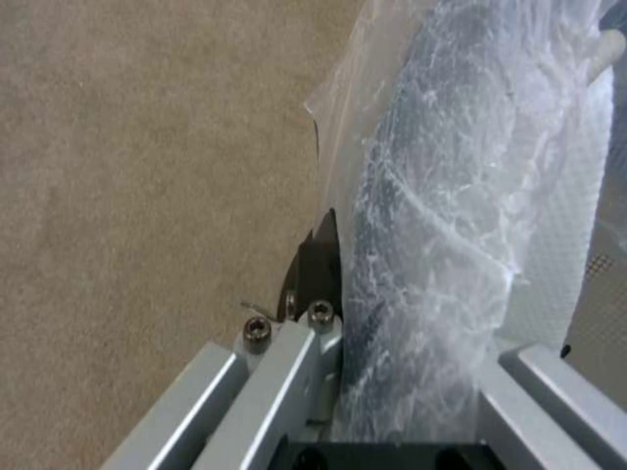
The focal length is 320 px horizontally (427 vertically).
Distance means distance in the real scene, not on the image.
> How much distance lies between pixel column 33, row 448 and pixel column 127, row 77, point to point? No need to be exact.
Around 38 cm
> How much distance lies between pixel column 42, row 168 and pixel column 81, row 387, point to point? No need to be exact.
Around 23 cm
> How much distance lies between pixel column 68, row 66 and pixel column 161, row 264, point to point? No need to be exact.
Around 29 cm
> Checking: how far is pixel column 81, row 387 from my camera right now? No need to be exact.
Around 34 cm
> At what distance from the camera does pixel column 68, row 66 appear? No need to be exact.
Around 47 cm
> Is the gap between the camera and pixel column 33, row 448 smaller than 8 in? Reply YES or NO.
NO
